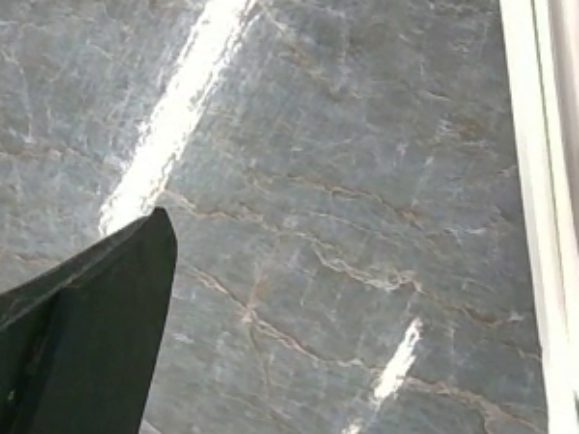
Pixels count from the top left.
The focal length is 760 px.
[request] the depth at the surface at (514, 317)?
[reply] 304 mm
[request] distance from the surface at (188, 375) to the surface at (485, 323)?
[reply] 131 mm
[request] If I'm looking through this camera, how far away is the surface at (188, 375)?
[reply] 347 mm
